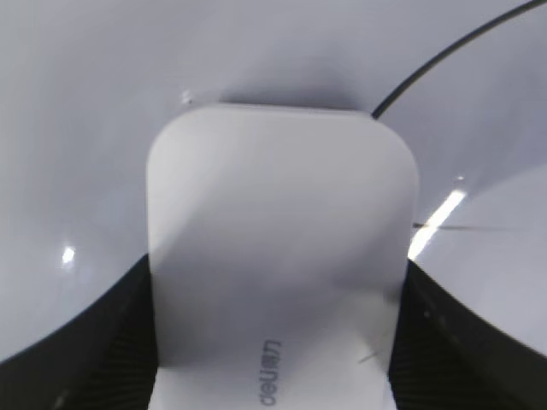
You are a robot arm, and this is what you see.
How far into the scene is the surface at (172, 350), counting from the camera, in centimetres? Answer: 10.9 centimetres
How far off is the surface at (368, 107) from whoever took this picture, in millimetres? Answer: 113 millimetres
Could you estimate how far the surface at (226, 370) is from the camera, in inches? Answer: 4.4 inches
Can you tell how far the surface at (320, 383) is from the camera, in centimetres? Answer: 11.1 centimetres
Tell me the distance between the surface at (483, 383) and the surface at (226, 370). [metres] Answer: 0.068 metres
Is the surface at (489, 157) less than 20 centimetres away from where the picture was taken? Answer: Yep
